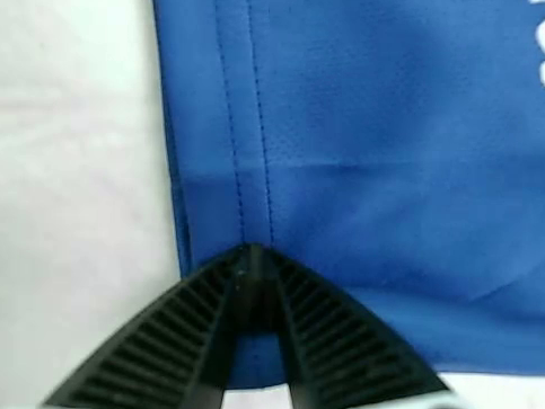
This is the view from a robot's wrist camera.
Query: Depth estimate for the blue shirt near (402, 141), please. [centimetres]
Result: I'd estimate 11.8 cm.
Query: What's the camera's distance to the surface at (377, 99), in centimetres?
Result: 11.6 cm.
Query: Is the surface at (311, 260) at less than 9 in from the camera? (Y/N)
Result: Y.
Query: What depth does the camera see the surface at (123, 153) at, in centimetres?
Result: Looks like 12.6 cm.
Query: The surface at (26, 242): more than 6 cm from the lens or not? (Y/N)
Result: Y.
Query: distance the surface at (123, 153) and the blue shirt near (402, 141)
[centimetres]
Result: Estimated: 6.7 cm.
